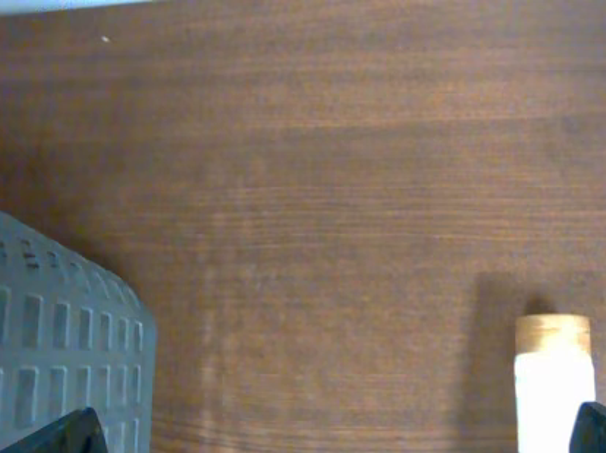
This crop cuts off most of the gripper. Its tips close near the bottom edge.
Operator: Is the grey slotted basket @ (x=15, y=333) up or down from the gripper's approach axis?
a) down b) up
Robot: a) down
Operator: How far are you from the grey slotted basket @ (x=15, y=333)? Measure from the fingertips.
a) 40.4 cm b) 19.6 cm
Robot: b) 19.6 cm
